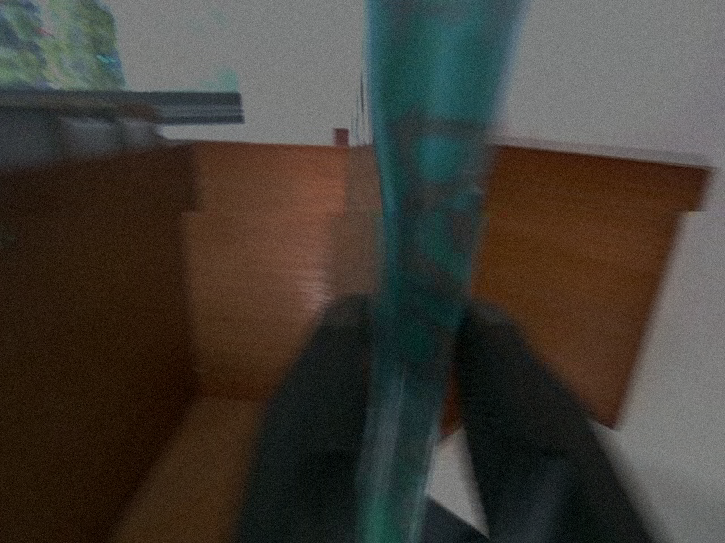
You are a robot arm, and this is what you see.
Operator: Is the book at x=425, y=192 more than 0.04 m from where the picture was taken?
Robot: Yes.
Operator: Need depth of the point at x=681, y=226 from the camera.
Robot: ~0.209 m.
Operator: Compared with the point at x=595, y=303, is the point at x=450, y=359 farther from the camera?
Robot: No.
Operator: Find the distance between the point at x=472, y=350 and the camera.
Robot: ~0.077 m.
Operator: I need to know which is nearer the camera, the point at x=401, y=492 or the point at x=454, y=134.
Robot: The point at x=454, y=134.
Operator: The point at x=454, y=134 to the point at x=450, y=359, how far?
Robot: ~0.043 m.
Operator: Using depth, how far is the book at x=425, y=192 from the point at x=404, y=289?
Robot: ~0.018 m.
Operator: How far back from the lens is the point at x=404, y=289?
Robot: ~0.081 m.
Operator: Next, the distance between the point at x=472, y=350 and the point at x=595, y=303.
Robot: ~0.207 m.
